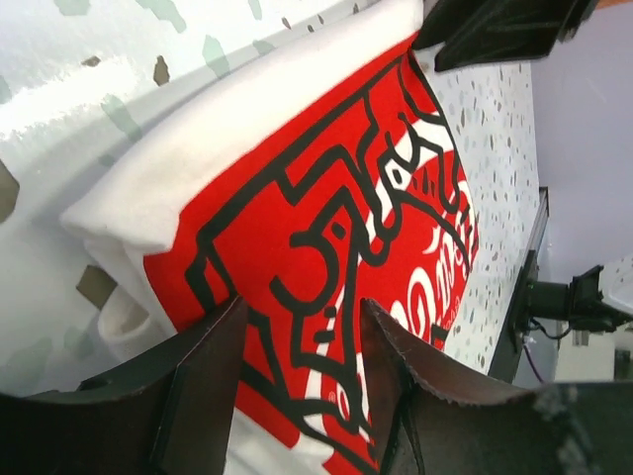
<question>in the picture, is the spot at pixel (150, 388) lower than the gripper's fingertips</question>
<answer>yes</answer>
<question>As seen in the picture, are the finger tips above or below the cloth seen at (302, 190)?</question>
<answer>below</answer>
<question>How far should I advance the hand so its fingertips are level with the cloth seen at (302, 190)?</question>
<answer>0.058 metres</answer>
